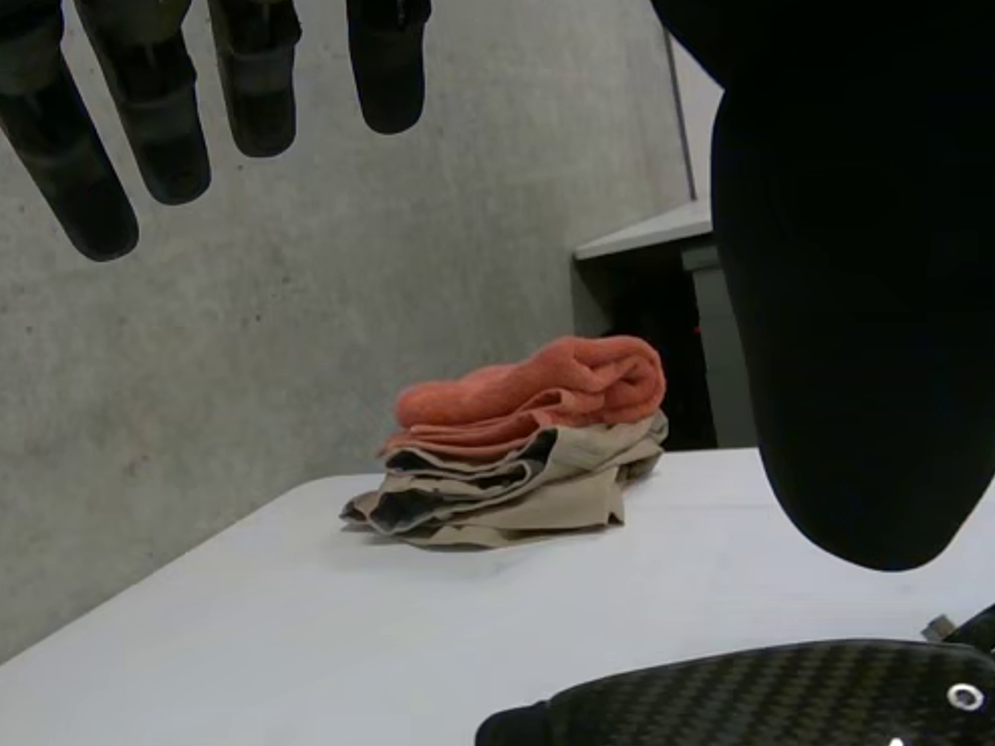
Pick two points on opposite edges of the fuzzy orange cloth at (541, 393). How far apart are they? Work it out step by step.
Real size ≈ 22.9 cm
Edge pixels: (406, 427), (658, 365)
Size in pixels = √((658 − 406)² + (427 − 365)²) = 260 px
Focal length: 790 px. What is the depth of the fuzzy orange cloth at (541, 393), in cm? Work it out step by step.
Distance from the camera = focal length × real size ÷ size in pixels = 790 × 22.9 ÷ 260 = 69.6 cm
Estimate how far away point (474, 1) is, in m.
1.46
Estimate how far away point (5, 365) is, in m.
0.69
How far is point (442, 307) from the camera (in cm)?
128.9
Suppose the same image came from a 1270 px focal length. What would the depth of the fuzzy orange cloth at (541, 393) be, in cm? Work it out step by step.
Distance from the camera = focal length × real size ÷ size in pixels = 1270 × 22.9 ÷ 260 = 111.9 cm
